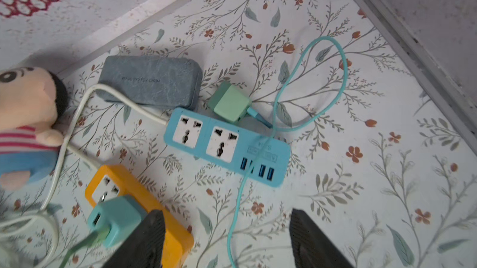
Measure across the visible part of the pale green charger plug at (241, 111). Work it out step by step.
Physical span ≈ 3.6 cm
Opposite edges: (232, 123), (250, 100)
Span in the image = √((250 − 232)² + (123 − 100)²) = 29 px
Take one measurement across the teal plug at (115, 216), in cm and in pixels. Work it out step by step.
Physical span ≈ 4.7 cm
Opposite edges: (103, 229), (134, 199)
Span in the image = √((134 − 103)² + (229 − 199)²) = 43 px
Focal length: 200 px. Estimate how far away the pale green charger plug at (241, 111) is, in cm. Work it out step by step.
Depth = focal length × physical span / span in the image = 200 × 3.6 / 29 = 24.8 cm
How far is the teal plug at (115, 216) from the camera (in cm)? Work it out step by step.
Depth = focal length × physical span / span in the image = 200 × 4.7 / 43 = 21.9 cm
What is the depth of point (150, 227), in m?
0.082
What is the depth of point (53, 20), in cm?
34.1
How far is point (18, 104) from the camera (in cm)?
28.9
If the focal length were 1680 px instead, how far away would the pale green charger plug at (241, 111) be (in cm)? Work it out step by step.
Depth = focal length × physical span / span in the image = 1680 × 3.6 / 29 = 208.6 cm
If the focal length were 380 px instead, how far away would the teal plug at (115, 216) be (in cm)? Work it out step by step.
Depth = focal length × physical span / span in the image = 380 × 4.7 / 43 = 41.5 cm
